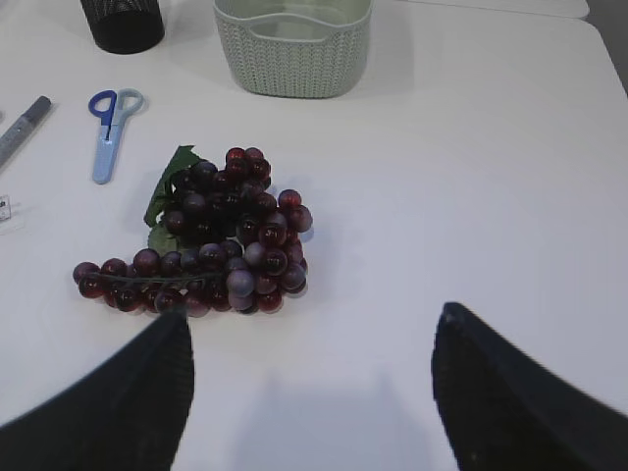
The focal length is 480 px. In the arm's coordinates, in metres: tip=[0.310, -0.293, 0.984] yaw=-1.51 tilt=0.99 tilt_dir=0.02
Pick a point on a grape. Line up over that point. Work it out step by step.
Grape: at (211, 241)
Going straight down, the gripper lands at: (285, 442)
Gap right in the image ~ -0.059 m
Gap up in the image ~ 0.138 m
Image right, in the arm's axes = (cos(yaw), sin(yaw)) = (cos(-1.51), sin(-1.51)) = (0.061, -0.998)
Image up, in the arm's axes = (-sin(yaw), cos(yaw)) = (0.998, 0.061)
Move = gap right * image right + gap up * image up = -0.059 * (0.061, -0.998) + 0.138 * (0.998, 0.061) = (0.134, 0.067) m
Target = tip + move = (0.310, -0.293) + (0.134, 0.067) = (0.444, -0.226) m
Distance to move = sqrt(0.134**2 + 0.067**2) = 0.150 m
Lined up already (within 0.02 m)? 0.150 >= 0.02, so no
